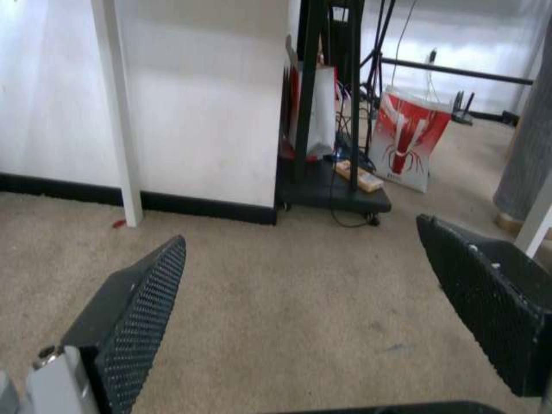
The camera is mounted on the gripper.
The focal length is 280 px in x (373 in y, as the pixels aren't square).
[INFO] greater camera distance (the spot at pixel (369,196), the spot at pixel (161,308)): The spot at pixel (369,196)
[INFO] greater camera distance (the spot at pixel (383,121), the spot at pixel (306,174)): The spot at pixel (383,121)
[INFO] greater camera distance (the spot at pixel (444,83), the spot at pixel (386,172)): The spot at pixel (444,83)
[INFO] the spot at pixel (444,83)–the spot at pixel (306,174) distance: 2466 millimetres
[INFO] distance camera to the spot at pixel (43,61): 758 millimetres
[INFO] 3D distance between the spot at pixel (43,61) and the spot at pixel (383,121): 1243 millimetres
